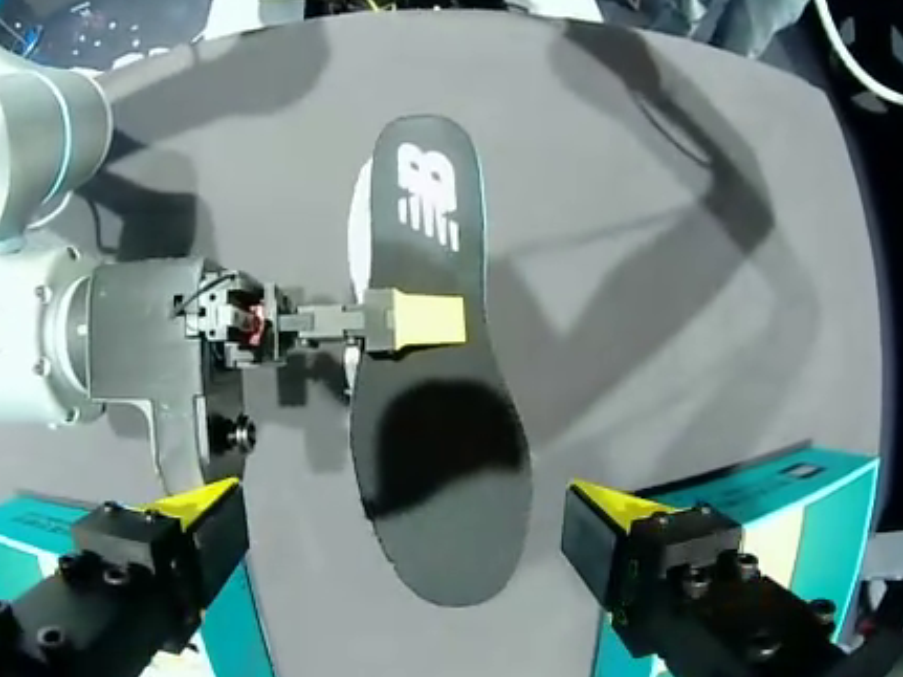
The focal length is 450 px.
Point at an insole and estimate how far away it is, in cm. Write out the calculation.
Pixel: (438, 397)
Edges: (354, 376), (492, 352)
Size in the image = √((492 − 354)² + (376 − 352)²) = 140 px
Real size ≈ 6.8 cm
Depth = focal length × real size ÷ size in the image = 450 × 6.8 ÷ 140 = 21.9 cm
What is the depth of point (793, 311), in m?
0.46
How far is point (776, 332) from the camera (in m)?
0.46
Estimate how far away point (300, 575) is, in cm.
41.6
